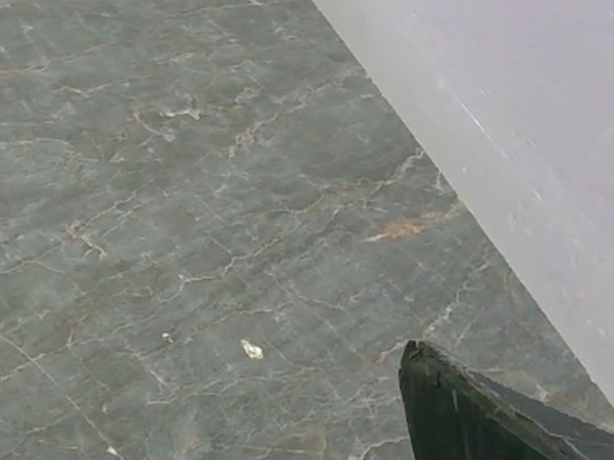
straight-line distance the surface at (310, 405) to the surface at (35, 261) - 4.9 inches.
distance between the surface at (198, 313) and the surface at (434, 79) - 9.7 inches.
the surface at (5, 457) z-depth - 8.6 inches.
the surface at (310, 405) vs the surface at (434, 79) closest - The surface at (310, 405).
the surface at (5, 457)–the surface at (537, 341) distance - 9.2 inches.
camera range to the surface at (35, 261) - 10.9 inches.
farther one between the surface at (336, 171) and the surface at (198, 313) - The surface at (336, 171).
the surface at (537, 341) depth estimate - 13.2 inches.
